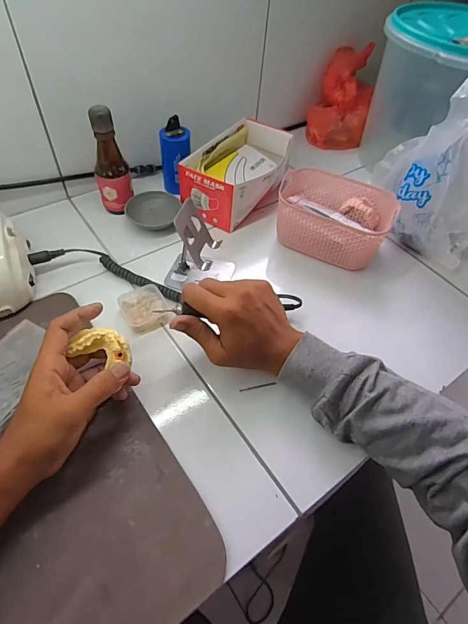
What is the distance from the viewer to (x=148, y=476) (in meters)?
0.380

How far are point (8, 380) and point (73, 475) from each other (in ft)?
0.423

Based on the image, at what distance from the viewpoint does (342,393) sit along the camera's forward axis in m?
0.392

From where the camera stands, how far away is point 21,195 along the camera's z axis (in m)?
0.579

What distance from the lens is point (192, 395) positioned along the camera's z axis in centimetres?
43.9

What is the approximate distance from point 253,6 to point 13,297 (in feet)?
2.006

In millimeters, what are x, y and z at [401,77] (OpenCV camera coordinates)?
(289, -405, 652)

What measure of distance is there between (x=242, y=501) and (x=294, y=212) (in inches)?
15.03

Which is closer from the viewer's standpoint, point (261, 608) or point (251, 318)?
point (251, 318)

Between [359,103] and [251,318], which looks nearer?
[251,318]

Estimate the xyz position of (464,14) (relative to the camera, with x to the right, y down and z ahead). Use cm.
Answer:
(41.1, -53.0, 67.3)

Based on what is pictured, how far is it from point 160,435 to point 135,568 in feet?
0.387

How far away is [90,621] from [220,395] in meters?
0.229

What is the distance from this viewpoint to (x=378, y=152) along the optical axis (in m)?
0.748

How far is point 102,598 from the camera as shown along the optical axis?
319 millimetres

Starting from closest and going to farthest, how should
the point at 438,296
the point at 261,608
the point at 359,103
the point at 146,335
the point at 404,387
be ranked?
the point at 404,387, the point at 146,335, the point at 438,296, the point at 359,103, the point at 261,608

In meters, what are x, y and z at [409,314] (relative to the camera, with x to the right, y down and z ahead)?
(0.267, 0.004, 0.574)

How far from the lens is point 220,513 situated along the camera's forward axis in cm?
36.5

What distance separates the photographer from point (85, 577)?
0.327 m

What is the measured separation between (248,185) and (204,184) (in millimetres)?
67

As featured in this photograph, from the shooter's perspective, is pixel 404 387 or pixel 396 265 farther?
pixel 396 265

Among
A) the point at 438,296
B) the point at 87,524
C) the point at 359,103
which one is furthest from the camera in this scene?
the point at 359,103

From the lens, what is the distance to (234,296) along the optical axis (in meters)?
0.404
